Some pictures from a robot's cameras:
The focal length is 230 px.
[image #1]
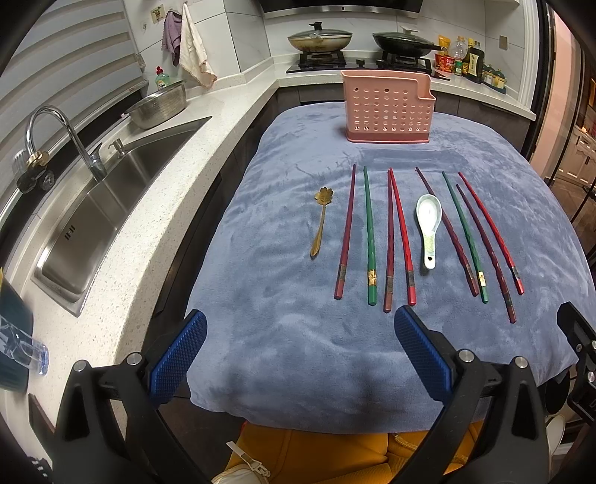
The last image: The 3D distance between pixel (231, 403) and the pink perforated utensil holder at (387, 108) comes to 20.1 inches.
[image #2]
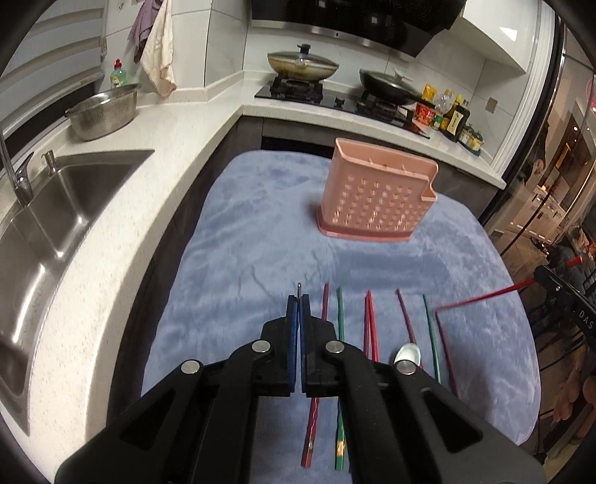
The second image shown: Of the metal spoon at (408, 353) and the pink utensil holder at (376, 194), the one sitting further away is the pink utensil holder.
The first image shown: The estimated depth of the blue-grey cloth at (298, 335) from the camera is 8.4 inches.
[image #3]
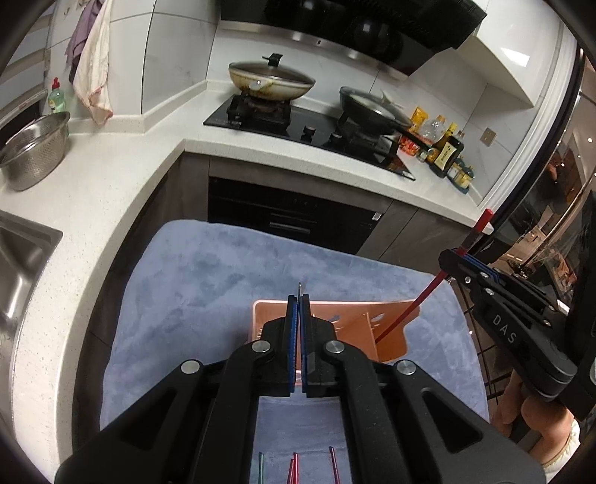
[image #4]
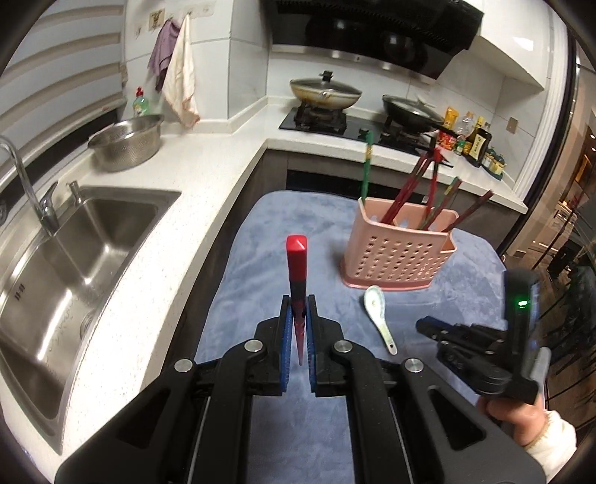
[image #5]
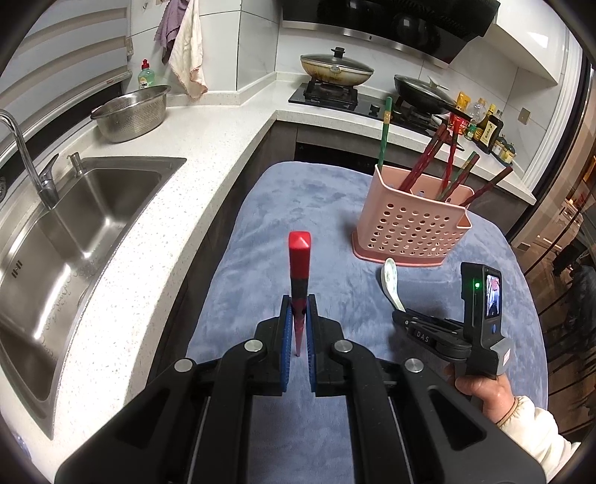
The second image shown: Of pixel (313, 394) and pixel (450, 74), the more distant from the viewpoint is pixel (450, 74).
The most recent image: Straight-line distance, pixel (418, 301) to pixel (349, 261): 5.2 inches.
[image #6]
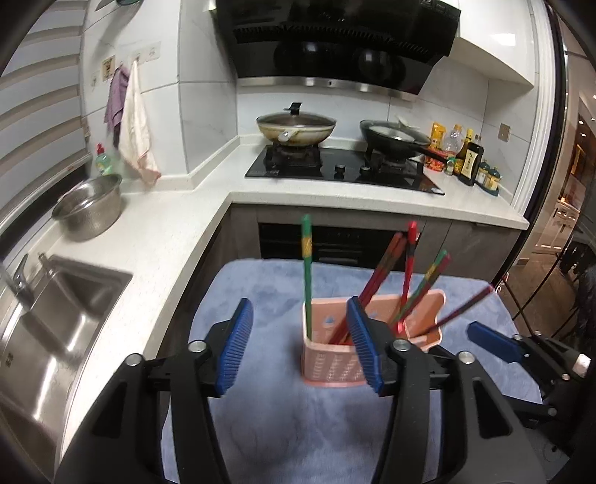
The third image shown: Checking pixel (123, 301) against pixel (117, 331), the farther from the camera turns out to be pixel (123, 301).
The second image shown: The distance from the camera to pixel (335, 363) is 2.9 inches.
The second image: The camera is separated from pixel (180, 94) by 23.8 inches.
